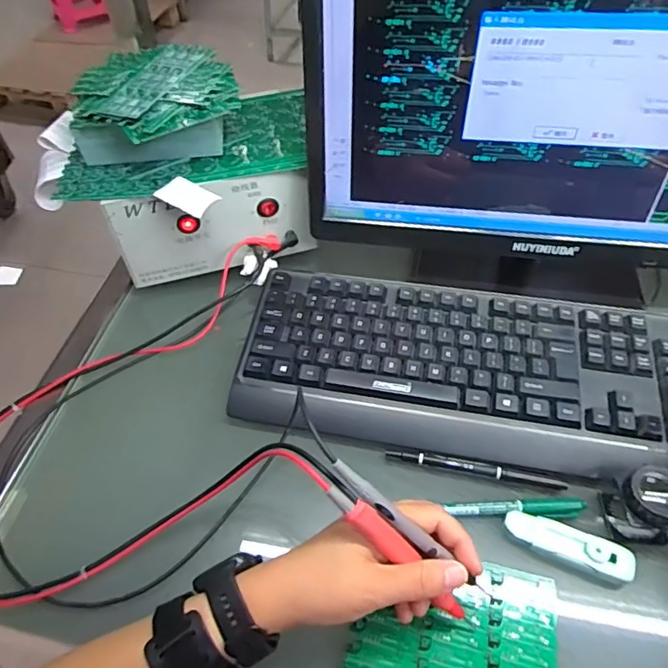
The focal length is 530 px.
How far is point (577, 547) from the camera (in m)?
0.376
